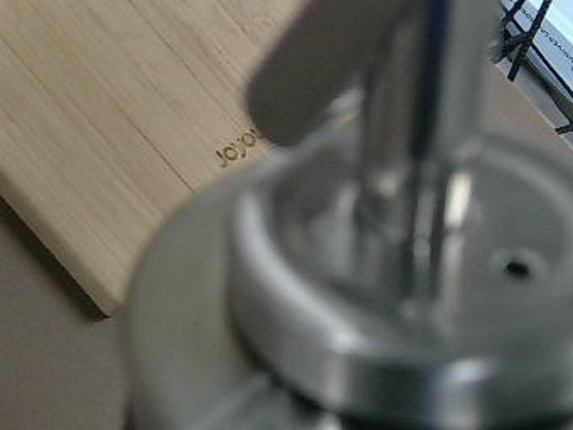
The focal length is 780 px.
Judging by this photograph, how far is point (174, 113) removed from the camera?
0.37 m

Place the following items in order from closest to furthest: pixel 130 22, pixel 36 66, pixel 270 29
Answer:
pixel 36 66 < pixel 130 22 < pixel 270 29

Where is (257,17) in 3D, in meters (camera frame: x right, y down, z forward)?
(-0.016, -0.105, 0.414)

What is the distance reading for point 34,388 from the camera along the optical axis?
1.005ft

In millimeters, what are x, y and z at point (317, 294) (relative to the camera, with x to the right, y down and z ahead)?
(4, 11, 108)

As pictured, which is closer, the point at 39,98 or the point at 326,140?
the point at 326,140

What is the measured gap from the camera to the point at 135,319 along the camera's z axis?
0.397ft

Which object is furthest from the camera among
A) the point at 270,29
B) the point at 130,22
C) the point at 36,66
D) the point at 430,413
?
the point at 270,29

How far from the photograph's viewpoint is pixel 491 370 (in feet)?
0.33

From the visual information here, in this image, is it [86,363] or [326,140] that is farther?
[86,363]

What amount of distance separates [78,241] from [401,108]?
24.2 centimetres

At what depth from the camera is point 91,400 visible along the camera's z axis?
1.033ft

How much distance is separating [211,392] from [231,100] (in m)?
0.29

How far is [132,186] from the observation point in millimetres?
342

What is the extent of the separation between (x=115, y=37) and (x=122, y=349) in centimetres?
14.7

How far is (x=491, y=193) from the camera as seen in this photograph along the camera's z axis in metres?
0.12

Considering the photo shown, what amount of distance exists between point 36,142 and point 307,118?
0.25 meters

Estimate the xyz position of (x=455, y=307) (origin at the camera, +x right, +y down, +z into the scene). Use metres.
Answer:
(0.023, 0.013, 0.106)

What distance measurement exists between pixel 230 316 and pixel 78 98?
255 mm

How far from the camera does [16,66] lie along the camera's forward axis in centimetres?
34.0

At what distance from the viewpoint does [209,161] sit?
366 millimetres

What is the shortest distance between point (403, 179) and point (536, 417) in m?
0.04

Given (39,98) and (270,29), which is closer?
(39,98)
